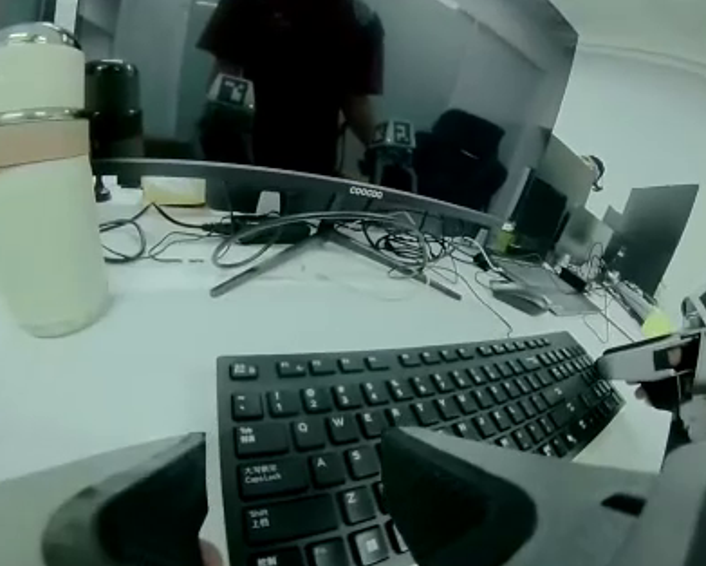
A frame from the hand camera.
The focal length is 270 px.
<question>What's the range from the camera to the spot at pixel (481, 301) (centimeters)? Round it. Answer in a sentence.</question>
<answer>The distance from the camera to the spot at pixel (481, 301) is 42 cm.</answer>
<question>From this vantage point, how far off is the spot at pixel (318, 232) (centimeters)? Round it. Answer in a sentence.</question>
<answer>The distance between the lens and the spot at pixel (318, 232) is 42 cm.</answer>
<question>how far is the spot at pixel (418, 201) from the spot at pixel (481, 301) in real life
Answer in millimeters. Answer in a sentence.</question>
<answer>The distance from the spot at pixel (481, 301) to the spot at pixel (418, 201) is 185 mm.</answer>
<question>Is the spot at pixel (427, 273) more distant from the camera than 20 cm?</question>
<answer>Yes.</answer>
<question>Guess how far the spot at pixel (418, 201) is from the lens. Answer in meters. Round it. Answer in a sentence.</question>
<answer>The camera sees the spot at pixel (418, 201) at a depth of 0.36 m.</answer>
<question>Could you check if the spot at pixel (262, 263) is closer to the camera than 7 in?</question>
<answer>No.</answer>
